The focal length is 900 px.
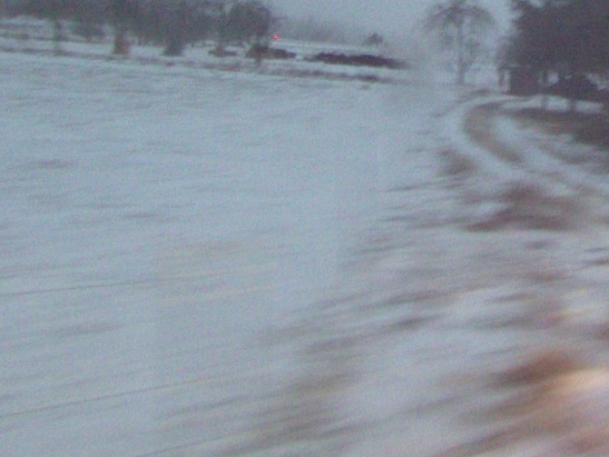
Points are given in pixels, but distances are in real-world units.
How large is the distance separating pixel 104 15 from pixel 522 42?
45.2 meters

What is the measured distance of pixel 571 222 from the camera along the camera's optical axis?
439 inches

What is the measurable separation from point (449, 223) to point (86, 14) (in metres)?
59.4

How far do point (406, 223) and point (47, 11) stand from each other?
194 ft

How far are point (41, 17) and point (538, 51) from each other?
1507 inches

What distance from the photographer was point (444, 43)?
195ft

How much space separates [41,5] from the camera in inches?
2573

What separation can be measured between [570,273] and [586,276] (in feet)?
0.62

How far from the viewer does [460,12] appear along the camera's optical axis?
59.9 meters

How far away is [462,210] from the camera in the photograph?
37.0 ft

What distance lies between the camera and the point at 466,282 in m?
8.46

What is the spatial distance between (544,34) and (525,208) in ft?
94.2

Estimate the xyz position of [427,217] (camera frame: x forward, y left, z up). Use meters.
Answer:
(11.09, -1.54, 0.12)

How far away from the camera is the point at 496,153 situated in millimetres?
19502

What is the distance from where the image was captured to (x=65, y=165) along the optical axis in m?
14.8

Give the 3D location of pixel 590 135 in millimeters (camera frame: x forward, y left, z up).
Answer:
(24660, -8143, 2476)

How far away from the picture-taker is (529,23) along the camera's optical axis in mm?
35452

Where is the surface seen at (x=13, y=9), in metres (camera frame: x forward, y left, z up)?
(64.11, 19.17, 14.31)
